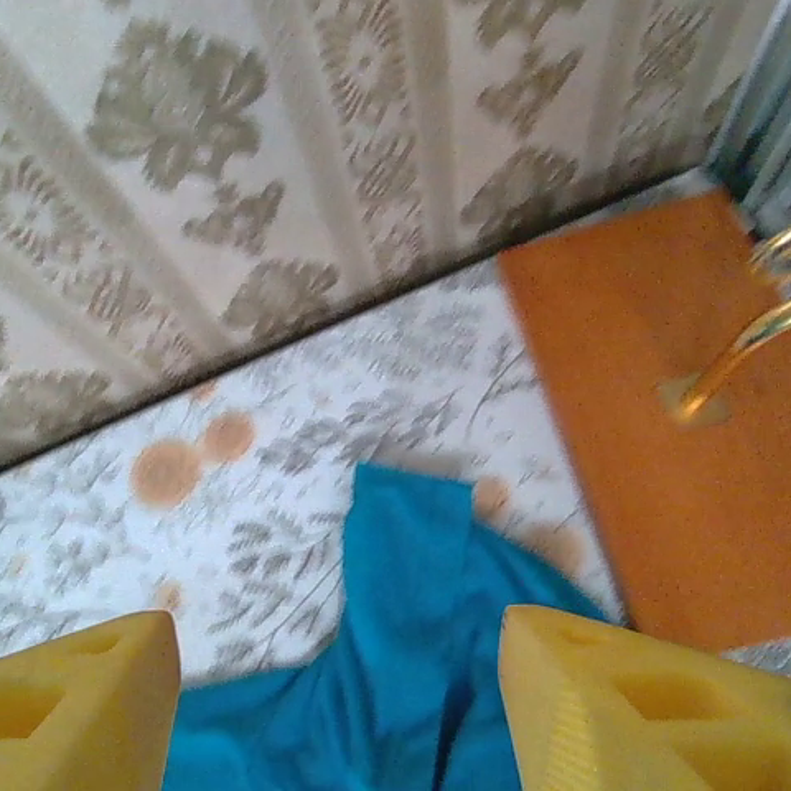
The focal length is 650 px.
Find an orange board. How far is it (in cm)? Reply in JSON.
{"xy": [656, 412], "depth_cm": 30.2}
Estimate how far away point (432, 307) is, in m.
0.361
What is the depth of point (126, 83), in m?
0.216
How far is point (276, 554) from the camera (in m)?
0.328
